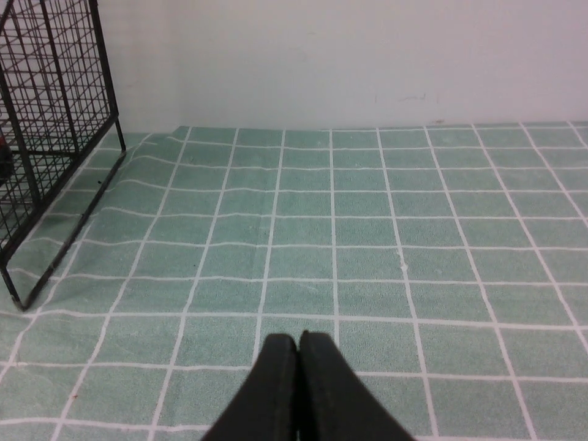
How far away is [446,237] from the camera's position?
1.348 feet

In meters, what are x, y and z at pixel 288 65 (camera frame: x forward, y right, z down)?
(0.559, -0.006, -0.155)

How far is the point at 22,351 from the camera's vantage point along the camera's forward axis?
0.339 meters

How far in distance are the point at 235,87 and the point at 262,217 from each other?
7.42 inches

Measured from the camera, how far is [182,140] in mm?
573

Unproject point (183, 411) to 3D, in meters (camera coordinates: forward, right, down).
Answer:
(0.297, -0.060, 0.103)

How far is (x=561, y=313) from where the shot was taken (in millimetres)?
344

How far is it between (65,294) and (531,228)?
337 millimetres

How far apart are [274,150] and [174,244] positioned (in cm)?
16.7

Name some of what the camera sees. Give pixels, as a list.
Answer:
- rack (29, 141)

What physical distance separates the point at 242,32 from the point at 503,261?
32.6 cm

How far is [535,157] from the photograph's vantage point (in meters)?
0.502

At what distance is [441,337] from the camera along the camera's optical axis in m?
0.332

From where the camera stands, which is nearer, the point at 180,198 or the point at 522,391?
the point at 522,391

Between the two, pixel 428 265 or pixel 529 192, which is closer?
pixel 428 265

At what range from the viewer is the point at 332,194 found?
1.539ft

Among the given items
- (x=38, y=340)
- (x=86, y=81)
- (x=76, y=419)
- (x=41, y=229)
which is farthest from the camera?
(x=86, y=81)

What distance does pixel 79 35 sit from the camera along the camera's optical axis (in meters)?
0.510
